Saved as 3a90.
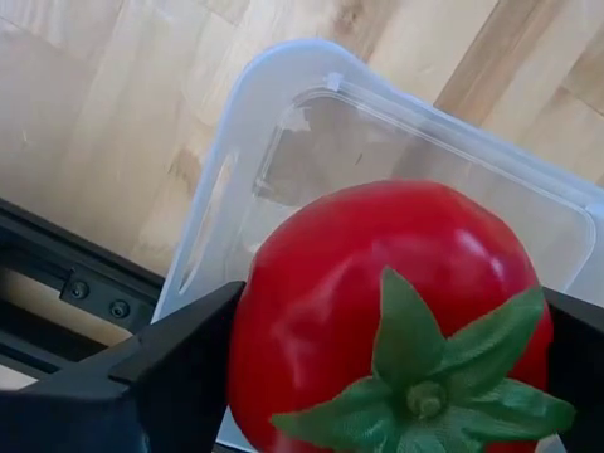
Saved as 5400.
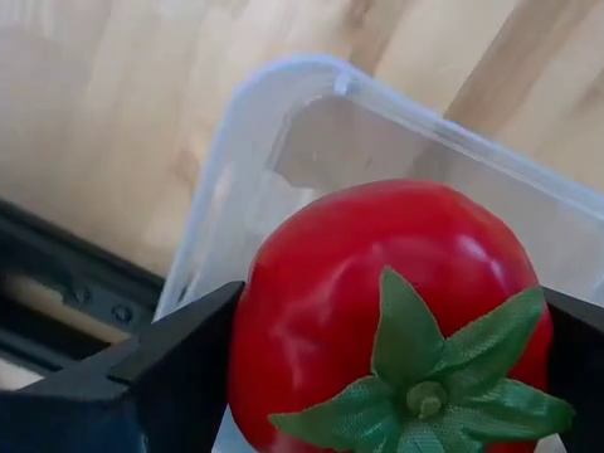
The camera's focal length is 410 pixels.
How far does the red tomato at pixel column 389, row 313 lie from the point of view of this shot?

around 0.065 metres

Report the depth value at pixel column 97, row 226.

around 0.211 metres

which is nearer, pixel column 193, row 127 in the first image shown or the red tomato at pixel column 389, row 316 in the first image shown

the red tomato at pixel column 389, row 316 in the first image shown

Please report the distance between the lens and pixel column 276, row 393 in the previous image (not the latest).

around 0.073 metres

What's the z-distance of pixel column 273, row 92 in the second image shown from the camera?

around 0.178 metres

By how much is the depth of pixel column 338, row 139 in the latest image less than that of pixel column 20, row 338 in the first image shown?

0.034 metres

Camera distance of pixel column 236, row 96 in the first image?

around 0.192 metres

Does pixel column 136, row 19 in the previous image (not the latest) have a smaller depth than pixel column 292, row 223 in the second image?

no

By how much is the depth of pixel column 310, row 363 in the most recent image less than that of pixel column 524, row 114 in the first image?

0.115 metres

